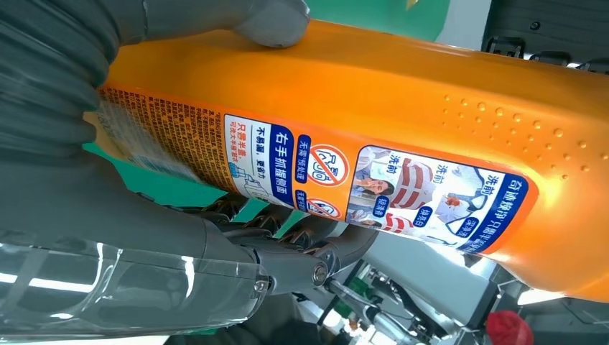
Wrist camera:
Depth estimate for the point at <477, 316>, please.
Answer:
About 117.5 cm from the camera.
